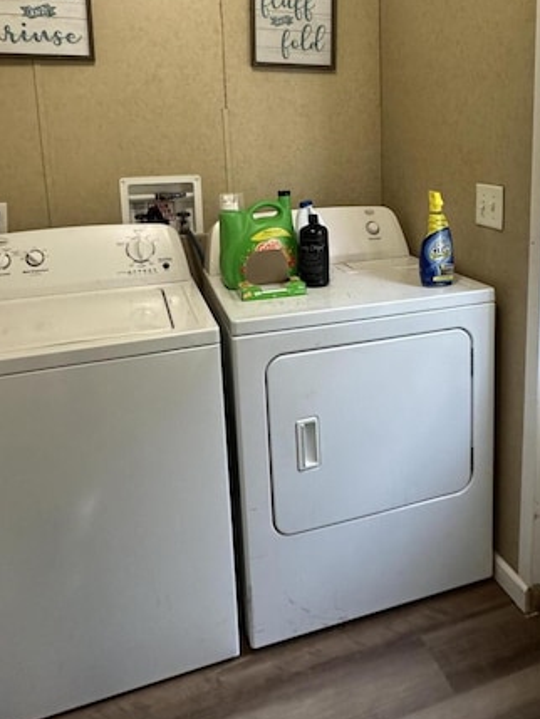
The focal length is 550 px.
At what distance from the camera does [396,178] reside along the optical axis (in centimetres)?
197

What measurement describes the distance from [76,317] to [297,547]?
2.78 ft

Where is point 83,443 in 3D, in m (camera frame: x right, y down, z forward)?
(-0.42, 0.16, 1.39)

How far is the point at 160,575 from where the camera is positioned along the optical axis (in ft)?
5.15

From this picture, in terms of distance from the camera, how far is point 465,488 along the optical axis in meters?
1.73

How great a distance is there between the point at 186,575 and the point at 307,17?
180 cm

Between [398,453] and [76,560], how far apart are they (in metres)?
0.84

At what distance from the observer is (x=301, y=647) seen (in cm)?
175

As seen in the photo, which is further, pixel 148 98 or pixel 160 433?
pixel 148 98

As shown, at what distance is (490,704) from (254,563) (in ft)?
2.17

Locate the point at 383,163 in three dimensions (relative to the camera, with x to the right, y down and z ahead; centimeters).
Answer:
(45, -79, 206)

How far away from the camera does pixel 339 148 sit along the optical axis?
201cm

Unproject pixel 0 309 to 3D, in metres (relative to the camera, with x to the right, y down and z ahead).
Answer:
(-0.75, -0.17, 1.64)

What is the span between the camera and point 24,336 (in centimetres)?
141

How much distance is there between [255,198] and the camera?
201 centimetres

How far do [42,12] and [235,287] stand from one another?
109 cm

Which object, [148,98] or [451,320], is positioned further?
[148,98]

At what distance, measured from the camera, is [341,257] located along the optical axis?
1.91 metres

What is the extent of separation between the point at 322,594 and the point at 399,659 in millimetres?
254

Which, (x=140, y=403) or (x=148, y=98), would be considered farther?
(x=148, y=98)

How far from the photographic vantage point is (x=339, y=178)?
2057mm
